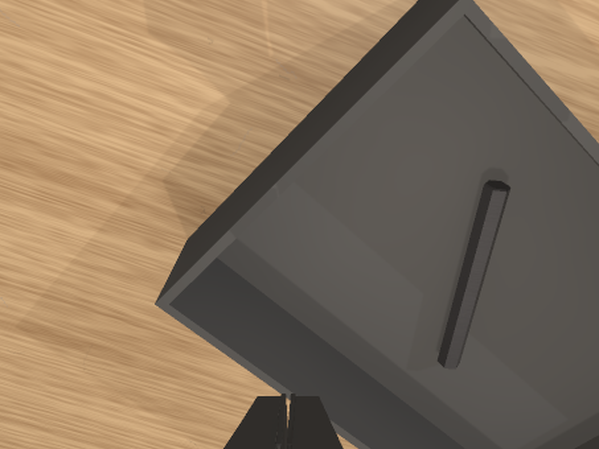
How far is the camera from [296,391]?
0.189m

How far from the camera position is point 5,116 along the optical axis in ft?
0.634

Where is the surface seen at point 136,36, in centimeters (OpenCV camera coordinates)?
(-4.8, -5.6, 17.7)

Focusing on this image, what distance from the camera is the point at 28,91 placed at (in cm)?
18.9

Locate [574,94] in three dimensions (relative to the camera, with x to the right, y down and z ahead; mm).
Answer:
(83, -39, 174)

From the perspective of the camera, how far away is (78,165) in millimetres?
199

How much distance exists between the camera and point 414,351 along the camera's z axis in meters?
0.222

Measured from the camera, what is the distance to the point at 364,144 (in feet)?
0.603

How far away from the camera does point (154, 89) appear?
184 mm

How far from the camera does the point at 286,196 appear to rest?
195 mm
